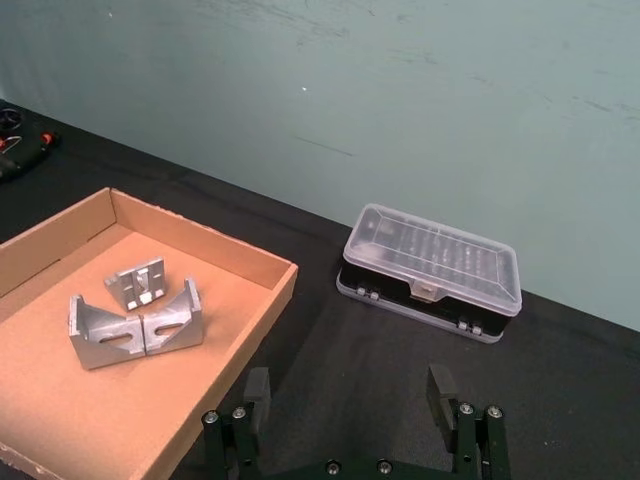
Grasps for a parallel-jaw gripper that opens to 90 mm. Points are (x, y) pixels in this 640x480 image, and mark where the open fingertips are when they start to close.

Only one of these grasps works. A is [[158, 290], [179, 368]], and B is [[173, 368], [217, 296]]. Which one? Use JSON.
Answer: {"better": "B", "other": "blocked"}

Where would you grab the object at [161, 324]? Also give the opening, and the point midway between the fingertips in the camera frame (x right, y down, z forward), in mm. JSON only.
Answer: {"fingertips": [[73, 367], [205, 326]], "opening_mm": 90, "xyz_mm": [-127, 76, 284]}

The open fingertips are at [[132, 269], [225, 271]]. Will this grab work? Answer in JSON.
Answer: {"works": false, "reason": "slips"}

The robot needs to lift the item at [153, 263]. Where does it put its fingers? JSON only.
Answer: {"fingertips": [[78, 298], [190, 285]]}

